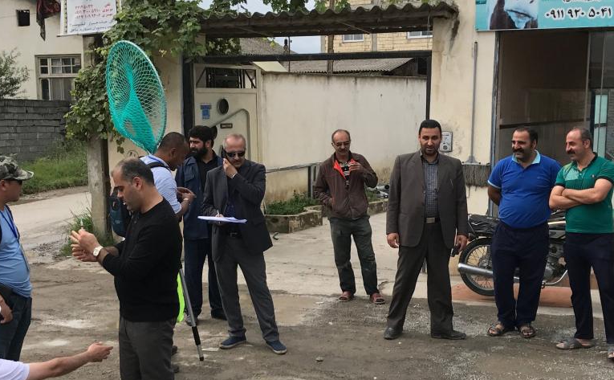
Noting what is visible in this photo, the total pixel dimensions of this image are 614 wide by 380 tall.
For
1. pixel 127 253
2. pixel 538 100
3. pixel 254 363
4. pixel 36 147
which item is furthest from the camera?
pixel 36 147

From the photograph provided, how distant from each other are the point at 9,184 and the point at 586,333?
4651 millimetres

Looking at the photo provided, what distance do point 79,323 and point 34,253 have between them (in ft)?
13.5

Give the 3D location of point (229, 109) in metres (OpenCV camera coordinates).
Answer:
(-1.23, -1.27, 12.84)

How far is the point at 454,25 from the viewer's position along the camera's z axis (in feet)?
30.8

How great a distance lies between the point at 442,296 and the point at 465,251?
5.67ft

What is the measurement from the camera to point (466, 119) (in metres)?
9.43

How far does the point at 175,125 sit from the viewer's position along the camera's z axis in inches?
457

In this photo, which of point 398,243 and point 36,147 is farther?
point 36,147

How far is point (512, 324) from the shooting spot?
23.4 ft

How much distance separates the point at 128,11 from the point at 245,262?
5645 mm

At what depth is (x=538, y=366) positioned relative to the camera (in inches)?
243

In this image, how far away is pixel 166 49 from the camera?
441 inches

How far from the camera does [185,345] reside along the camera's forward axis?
270 inches

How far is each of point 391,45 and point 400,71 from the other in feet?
38.9

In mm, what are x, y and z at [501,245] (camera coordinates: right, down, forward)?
(1713, 489, 7028)

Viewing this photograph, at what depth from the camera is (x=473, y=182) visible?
9.39 metres

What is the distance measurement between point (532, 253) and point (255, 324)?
2632 millimetres

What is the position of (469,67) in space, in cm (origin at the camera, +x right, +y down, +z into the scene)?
(189, -141, 936)

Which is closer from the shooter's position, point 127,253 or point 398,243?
point 127,253

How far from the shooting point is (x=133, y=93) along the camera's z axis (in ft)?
19.6

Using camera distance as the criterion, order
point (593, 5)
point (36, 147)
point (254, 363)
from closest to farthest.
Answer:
point (254, 363), point (593, 5), point (36, 147)

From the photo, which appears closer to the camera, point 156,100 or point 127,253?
point 127,253
